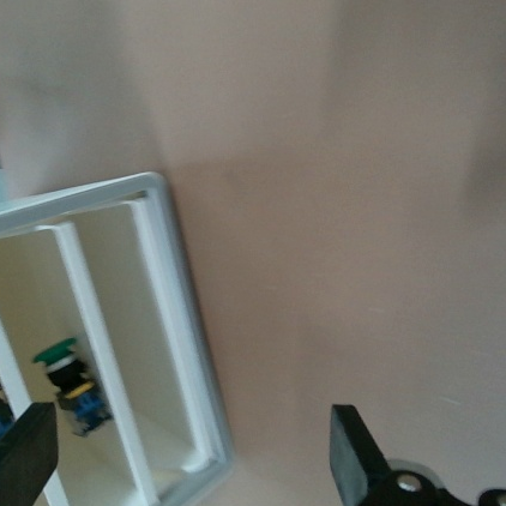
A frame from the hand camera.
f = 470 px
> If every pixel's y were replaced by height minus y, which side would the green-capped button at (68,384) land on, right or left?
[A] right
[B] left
B
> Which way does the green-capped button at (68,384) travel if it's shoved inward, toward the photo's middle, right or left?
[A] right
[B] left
A
